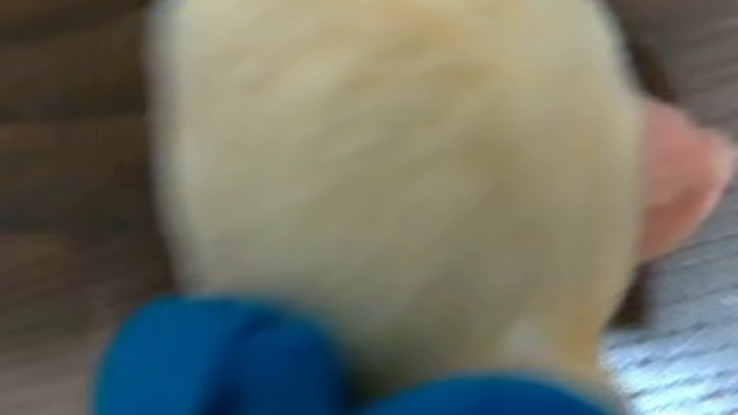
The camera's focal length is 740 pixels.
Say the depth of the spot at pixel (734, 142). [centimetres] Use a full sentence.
The spot at pixel (734, 142) lies at roughly 11cm from the camera.
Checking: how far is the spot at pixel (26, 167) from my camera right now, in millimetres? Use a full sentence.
The range from the camera to the spot at pixel (26, 167) is 113mm.
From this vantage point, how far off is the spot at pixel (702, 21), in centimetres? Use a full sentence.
The spot at pixel (702, 21) appears at a camera distance of 10cm.
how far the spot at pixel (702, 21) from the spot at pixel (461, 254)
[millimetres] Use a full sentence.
Going straight from the spot at pixel (702, 21) to the spot at pixel (461, 254) covers 67mm.
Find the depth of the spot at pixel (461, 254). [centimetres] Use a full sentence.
From the viewpoint of this photo, the spot at pixel (461, 254) is 6cm away.
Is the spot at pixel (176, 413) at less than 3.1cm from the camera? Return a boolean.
False
